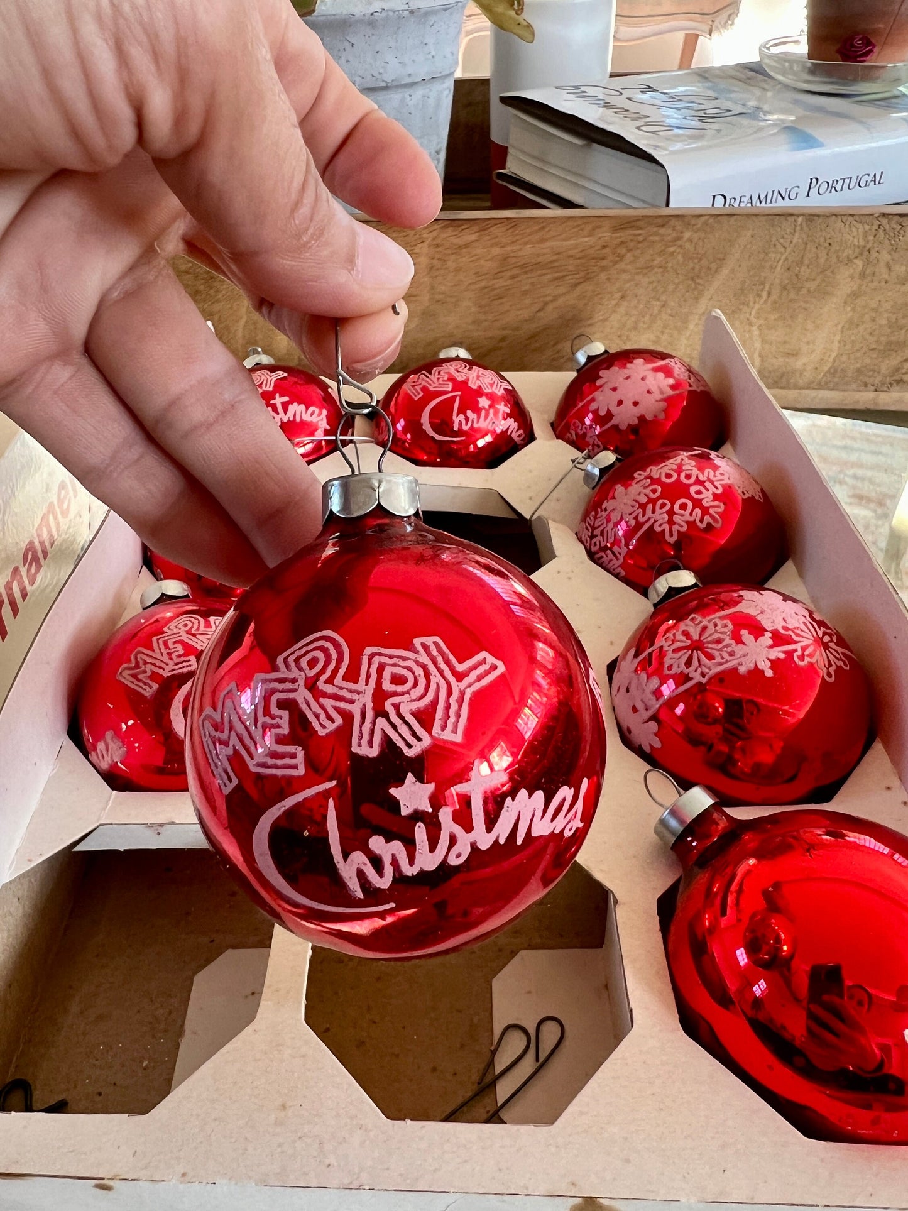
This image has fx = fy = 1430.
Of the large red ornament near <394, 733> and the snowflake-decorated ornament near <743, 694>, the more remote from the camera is the snowflake-decorated ornament.
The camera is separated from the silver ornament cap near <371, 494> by 0.236 meters.
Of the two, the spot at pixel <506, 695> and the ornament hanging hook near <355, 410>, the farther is the ornament hanging hook near <355, 410>.
